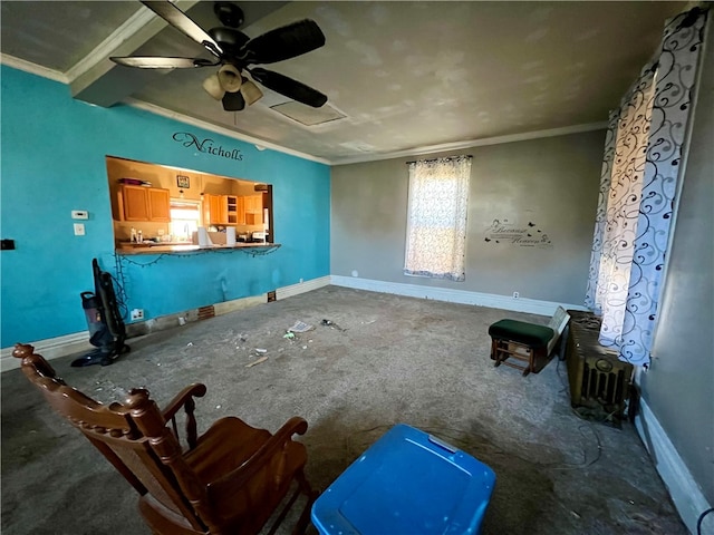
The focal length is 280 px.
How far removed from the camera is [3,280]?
2.38m

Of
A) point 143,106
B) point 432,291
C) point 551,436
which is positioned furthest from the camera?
point 432,291

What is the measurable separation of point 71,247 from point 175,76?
1918 mm

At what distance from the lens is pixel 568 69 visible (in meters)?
2.32

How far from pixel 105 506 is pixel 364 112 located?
146 inches

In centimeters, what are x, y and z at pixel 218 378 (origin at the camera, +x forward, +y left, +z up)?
(232, 116, -93)

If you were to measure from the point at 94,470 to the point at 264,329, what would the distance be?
79.0 inches

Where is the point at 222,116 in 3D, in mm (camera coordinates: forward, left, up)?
(3396, 1642, 1846)

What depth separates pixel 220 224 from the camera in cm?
633

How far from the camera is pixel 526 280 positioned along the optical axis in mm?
4184

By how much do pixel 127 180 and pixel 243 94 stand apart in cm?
439

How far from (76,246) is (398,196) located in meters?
4.41

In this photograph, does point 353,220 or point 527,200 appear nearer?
point 527,200

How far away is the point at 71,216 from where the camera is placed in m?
2.67

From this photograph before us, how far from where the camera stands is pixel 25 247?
8.05ft

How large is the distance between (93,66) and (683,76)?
158 inches

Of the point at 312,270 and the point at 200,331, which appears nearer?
the point at 200,331

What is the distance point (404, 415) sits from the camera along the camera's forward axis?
1902 millimetres

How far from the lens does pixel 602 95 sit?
2760 millimetres

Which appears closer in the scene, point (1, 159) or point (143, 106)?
point (1, 159)

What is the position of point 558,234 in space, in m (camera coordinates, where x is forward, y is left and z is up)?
(3.92, -2.84, 0.46)

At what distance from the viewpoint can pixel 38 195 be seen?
247cm

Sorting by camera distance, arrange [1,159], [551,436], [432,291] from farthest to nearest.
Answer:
[432,291] > [1,159] > [551,436]
